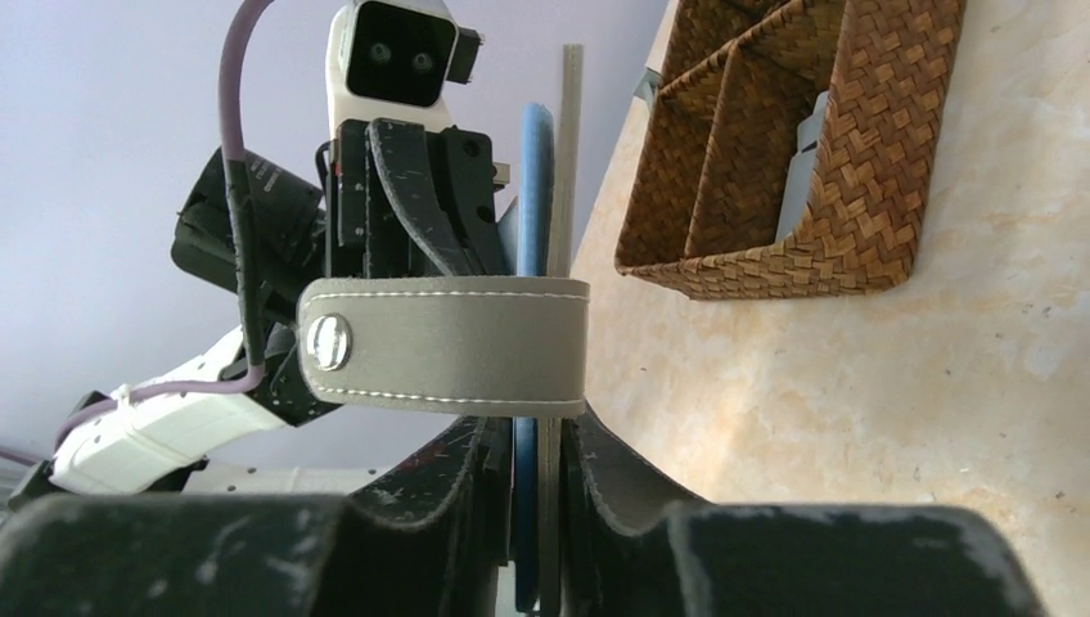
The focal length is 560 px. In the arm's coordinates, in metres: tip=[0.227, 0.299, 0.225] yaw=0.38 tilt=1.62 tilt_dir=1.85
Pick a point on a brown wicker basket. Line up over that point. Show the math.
Brown wicker basket: at (797, 143)
Spot straight below the gripper: (1022, 536)
Error right in the picture ≈ 0.026 m (measured parallel to the ground, though from here the point appears left of the landing spot)
Error up in the picture ≈ 0.258 m
Picture right, in the arm's axes = (cos(yaw), sin(yaw)) = (cos(0.38), sin(0.38)) = (0.929, 0.371)
Picture up, in the arm's axes = (-sin(yaw), cos(yaw)) = (-0.371, 0.929)
Move = error right × picture right + error up × picture up = 0.026 × (0.929, 0.371) + 0.258 × (-0.371, 0.929) = (-0.072, 0.249) m
Goal = tip + move = (0.227, 0.299) + (-0.072, 0.249) = (0.155, 0.548) m
Distance to move = √((-0.072)² + 0.249²) = 0.259 m
Lined up already (within 0.02 m)? 0.259 ≥ 0.02, so no
